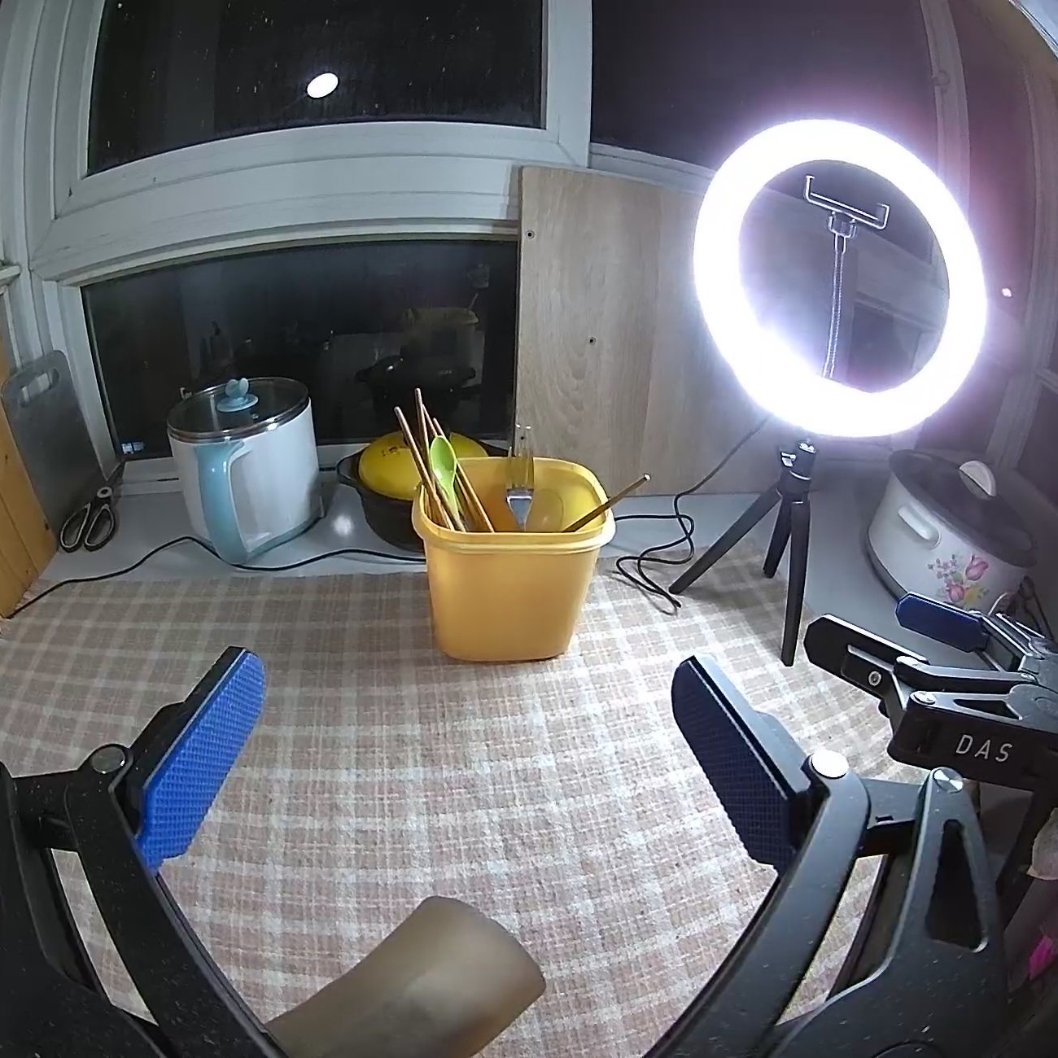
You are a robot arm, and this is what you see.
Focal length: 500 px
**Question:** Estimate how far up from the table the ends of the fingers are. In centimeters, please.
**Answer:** 23.2

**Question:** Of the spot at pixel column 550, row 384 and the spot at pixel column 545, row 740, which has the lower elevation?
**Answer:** spot at pixel column 545, row 740

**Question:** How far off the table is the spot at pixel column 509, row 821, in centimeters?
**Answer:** 0.0

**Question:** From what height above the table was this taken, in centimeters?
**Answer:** 33.3

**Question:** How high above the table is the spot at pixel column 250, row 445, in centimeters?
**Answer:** 13.0

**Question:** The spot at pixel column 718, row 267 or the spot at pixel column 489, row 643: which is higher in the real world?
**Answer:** spot at pixel column 718, row 267

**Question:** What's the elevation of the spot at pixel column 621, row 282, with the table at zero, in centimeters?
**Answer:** 27.5

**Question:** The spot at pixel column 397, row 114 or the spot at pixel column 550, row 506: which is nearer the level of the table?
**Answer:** spot at pixel column 550, row 506

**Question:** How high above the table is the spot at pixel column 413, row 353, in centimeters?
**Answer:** 15.3

